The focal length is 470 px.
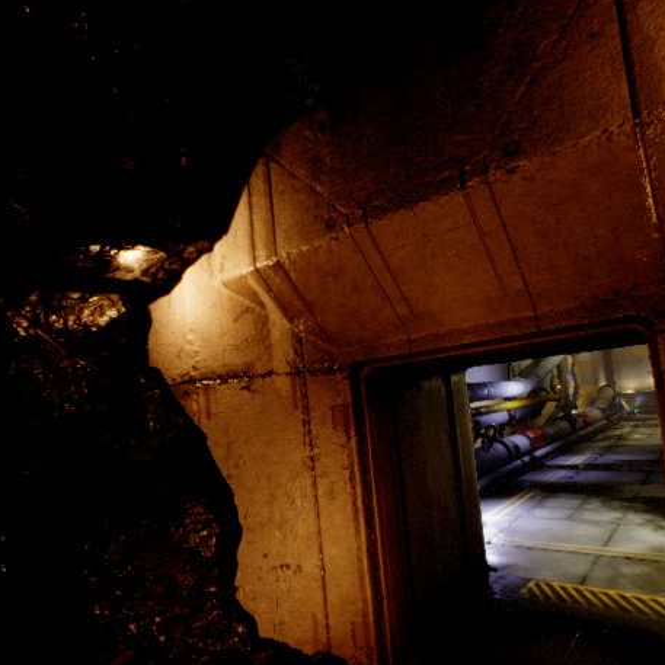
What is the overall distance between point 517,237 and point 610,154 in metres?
0.54

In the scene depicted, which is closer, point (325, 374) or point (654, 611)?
point (325, 374)

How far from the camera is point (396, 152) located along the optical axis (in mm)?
2633

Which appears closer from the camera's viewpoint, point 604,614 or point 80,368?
point 80,368

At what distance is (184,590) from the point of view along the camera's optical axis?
10.1 ft

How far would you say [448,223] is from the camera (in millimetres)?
2499

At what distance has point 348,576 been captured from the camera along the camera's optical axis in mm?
3274

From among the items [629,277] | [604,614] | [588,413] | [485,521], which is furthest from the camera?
[588,413]

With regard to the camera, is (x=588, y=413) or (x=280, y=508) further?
(x=588, y=413)

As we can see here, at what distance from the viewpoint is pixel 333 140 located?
2.95 metres

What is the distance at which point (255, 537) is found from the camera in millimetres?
3365

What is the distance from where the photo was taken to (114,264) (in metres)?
3.26

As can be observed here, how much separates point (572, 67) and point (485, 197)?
24.5 inches

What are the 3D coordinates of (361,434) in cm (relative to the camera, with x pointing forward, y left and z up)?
(345, -23, -77)

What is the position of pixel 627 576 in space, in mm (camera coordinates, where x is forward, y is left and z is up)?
(4705, -3251, -2690)

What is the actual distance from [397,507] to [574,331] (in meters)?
1.91

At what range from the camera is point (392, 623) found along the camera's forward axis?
325cm

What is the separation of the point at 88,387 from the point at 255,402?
121 cm

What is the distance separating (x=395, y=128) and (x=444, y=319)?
1130mm

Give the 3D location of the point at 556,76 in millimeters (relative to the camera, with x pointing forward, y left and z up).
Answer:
(2086, -1000, 1129)

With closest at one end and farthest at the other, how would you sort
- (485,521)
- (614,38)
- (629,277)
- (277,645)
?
(614,38), (629,277), (277,645), (485,521)

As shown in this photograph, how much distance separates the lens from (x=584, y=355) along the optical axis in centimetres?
2594

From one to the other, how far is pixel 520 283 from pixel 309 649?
2.91 meters
